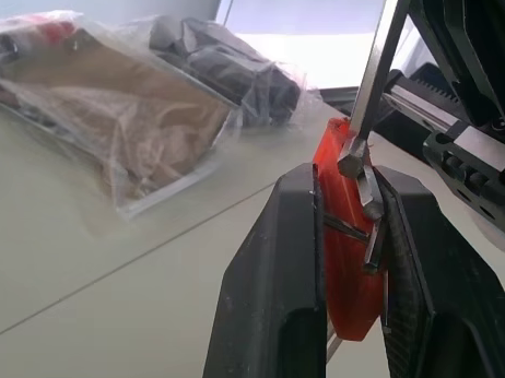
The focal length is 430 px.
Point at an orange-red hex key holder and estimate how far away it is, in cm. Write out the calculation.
Pixel: (347, 240)
Endpoints: (338, 118), (360, 340)
Apparent span = √((360 − 338)² + (340 − 118)²) = 223 px
True span ≈ 4.6 cm
Depth = focal length × true span ÷ apparent span = 430 × 4.6 ÷ 223 = 8.9 cm
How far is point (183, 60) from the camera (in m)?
0.55
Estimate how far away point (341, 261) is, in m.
0.08
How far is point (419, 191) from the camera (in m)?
0.08
